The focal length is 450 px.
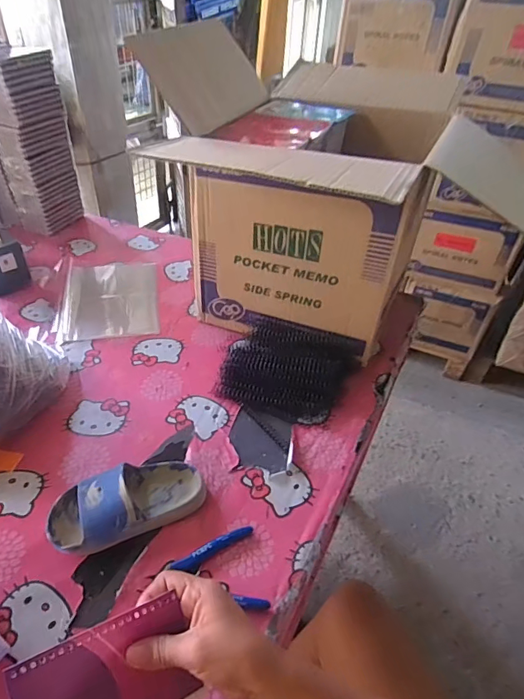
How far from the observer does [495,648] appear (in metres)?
1.156

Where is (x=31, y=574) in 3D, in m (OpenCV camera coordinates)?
(-0.244, 0.238, 0.421)

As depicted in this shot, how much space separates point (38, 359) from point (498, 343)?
73.29 inches

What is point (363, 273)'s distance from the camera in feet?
2.077

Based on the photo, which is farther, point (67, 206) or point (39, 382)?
point (67, 206)

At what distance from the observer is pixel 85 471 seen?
531 millimetres

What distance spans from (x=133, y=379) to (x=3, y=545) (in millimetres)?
296

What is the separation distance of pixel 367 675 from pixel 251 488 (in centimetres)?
29.3

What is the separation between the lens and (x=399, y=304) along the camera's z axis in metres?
0.901

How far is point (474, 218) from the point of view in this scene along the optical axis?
1.718 m

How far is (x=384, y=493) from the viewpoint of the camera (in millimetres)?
1545

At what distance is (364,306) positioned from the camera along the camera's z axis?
658 mm

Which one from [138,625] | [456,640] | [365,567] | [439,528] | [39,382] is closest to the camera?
[138,625]

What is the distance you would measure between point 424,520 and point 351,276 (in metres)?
1.147

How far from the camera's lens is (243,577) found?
0.441m

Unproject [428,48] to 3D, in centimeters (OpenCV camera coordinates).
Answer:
(48.6, -89.6, 153.8)

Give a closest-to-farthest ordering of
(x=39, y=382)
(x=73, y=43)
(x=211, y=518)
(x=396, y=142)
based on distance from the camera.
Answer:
(x=211, y=518)
(x=39, y=382)
(x=396, y=142)
(x=73, y=43)

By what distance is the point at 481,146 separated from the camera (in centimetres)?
163.7

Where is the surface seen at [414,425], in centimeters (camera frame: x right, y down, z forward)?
(58.2, 31.5, 180.7)

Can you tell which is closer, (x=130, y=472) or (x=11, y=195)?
(x=130, y=472)

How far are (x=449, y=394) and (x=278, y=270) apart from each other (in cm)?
153.1

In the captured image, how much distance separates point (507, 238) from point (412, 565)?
1.162 meters

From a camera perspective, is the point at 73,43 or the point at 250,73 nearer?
the point at 250,73
